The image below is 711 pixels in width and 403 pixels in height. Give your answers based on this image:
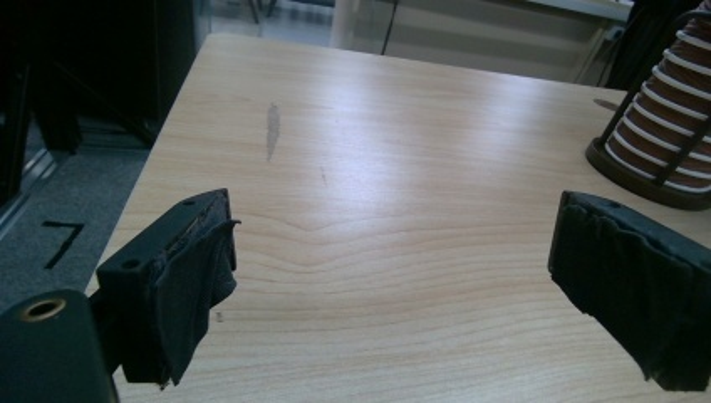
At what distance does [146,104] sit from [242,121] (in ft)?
4.102

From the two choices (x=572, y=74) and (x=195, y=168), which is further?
(x=572, y=74)

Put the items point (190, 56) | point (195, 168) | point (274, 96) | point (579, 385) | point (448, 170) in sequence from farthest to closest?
point (190, 56) > point (274, 96) > point (448, 170) > point (195, 168) > point (579, 385)

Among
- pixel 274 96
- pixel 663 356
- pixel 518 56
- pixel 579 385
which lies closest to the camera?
pixel 663 356

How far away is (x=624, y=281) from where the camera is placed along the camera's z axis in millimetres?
76

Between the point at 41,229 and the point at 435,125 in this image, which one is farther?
the point at 41,229

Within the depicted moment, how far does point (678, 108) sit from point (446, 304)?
255 mm

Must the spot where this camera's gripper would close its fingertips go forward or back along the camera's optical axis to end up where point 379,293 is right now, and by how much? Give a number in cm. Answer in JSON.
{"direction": "forward", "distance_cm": 6.1}

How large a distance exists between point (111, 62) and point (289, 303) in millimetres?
1414

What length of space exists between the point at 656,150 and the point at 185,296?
14.19 inches

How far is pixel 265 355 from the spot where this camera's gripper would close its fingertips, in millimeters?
73

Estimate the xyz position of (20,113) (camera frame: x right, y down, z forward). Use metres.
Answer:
(-0.980, -0.259, 1.059)

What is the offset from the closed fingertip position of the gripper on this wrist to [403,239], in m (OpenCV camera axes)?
(0.018, 0.014, 0.094)

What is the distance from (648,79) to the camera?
304mm

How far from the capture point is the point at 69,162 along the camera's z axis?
124.1 cm

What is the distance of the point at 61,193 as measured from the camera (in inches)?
44.20

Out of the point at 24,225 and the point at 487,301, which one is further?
the point at 24,225

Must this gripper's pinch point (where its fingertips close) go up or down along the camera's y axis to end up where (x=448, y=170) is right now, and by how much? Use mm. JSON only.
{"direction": "up", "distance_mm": 31}

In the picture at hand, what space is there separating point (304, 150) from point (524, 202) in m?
0.164

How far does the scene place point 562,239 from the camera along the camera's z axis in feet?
0.306

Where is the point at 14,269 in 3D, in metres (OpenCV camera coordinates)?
(-0.841, 0.167, 0.891)

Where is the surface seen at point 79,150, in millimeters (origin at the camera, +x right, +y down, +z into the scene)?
(-994, -185, 1300)

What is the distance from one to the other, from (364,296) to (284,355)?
0.151 feet

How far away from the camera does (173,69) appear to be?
1.293 meters

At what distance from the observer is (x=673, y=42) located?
0.288m

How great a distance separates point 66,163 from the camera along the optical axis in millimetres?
1233

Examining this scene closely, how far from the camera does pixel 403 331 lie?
16.0cm
